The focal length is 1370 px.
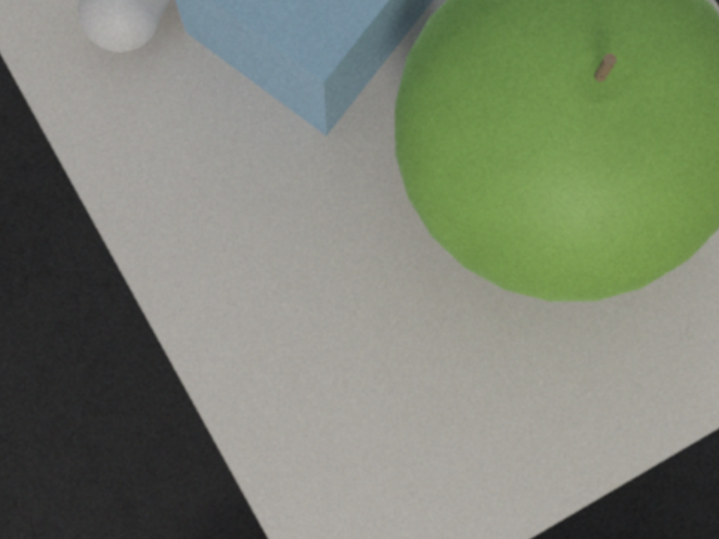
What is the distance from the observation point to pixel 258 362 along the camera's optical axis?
0.34m

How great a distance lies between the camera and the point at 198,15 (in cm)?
32.6

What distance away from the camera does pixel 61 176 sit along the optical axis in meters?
0.66

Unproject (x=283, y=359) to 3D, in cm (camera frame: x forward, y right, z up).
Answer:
(33.8, -1.9, -2.2)

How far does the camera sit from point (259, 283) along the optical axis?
341mm

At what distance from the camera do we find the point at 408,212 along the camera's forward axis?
1.130ft

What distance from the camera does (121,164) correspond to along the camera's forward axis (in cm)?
34.5

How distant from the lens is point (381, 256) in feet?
1.12

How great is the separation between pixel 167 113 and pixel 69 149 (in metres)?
0.03

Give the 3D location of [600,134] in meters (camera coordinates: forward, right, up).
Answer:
(0.274, 0.048, 0.027)

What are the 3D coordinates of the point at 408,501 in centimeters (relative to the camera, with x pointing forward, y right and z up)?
(33.2, 1.2, -5.6)

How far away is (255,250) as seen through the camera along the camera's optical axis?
0.34 meters

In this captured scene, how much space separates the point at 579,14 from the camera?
0.913 ft
